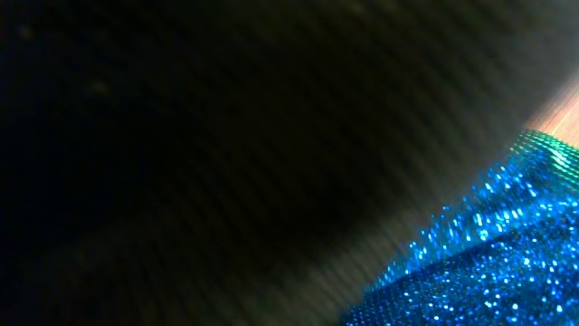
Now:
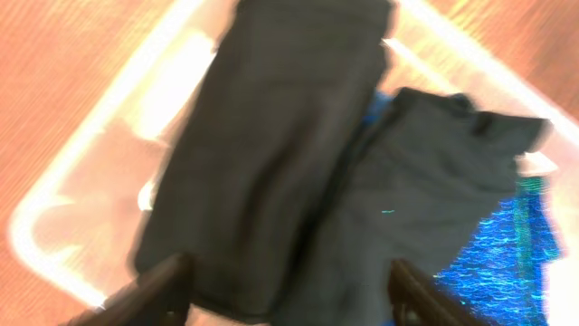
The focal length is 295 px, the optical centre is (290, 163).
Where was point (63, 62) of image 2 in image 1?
out of view
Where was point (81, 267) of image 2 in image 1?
out of view
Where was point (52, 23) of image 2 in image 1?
out of view
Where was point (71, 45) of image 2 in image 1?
out of view
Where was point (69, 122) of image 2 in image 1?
out of view
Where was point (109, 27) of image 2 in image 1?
out of view
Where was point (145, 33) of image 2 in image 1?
out of view
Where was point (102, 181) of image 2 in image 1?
out of view
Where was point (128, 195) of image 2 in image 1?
out of view
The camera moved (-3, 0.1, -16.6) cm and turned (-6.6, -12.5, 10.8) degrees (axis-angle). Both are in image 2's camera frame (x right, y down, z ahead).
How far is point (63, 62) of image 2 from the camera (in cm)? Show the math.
Match in image 1: out of view, so can't triangulate
Depth ~ 30.4 cm
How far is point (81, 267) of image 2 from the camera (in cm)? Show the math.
Match in image 1: out of view, so can't triangulate
Depth ~ 19.4 cm
